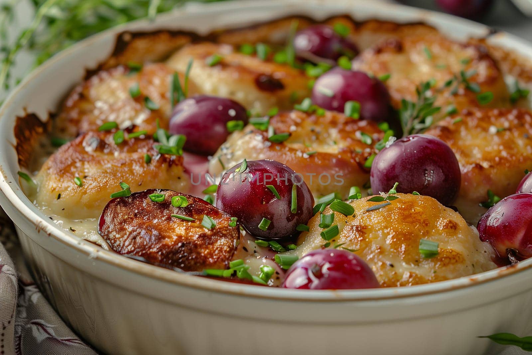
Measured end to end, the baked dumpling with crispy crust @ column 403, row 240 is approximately 0.06 m.
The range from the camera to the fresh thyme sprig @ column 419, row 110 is 0.35 m.
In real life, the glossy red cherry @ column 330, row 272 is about 0.03 m long.
